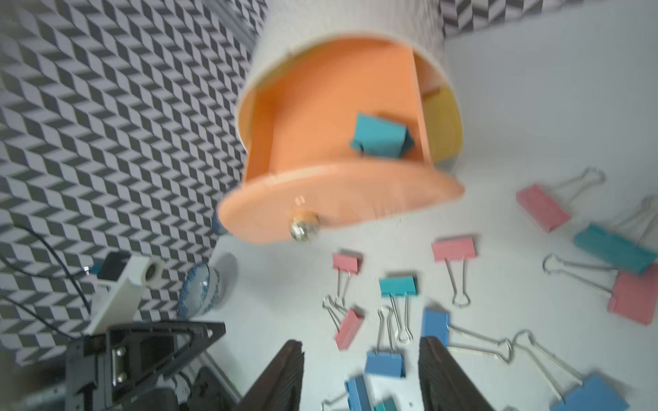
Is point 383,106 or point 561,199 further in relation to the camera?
point 561,199

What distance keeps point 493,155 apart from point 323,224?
26.6 cm

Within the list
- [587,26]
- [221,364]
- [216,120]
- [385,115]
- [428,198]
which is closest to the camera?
[428,198]

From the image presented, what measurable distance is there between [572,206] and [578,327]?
116mm

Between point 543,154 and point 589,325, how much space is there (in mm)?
176

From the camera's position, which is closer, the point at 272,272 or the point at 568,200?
the point at 568,200

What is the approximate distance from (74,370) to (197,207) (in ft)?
1.60

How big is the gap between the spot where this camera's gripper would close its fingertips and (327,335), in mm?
277

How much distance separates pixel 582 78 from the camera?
286 millimetres

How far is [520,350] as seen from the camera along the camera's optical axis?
23.1 centimetres

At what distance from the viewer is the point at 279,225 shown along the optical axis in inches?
7.07

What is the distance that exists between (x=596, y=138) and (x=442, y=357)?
335mm

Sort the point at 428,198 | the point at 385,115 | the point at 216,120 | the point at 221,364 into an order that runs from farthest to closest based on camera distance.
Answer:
1. the point at 216,120
2. the point at 221,364
3. the point at 385,115
4. the point at 428,198

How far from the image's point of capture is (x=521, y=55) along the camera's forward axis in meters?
0.34

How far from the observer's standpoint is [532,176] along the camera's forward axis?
10.88 inches

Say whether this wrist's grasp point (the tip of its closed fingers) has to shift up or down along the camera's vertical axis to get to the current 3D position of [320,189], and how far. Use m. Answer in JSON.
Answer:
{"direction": "up", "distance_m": 0.063}

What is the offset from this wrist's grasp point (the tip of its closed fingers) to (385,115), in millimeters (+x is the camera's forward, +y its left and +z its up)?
(85, -31, 121)

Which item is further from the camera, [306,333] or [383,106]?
[306,333]

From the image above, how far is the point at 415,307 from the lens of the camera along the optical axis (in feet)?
0.97

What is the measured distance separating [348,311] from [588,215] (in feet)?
0.96

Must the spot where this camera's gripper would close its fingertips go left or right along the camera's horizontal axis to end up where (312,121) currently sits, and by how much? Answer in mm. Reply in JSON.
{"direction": "left", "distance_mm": 31}

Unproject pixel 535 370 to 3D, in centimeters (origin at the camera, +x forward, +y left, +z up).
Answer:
(22.1, -18.9, -14.3)

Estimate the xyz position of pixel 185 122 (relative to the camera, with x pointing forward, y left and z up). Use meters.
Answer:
(0.590, 0.396, 0.218)

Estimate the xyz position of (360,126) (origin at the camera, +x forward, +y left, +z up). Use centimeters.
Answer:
(17.0, -1.5, 6.0)

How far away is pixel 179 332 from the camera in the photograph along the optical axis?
0.25 meters

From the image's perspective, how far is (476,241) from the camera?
11.16 inches

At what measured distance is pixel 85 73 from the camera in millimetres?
453
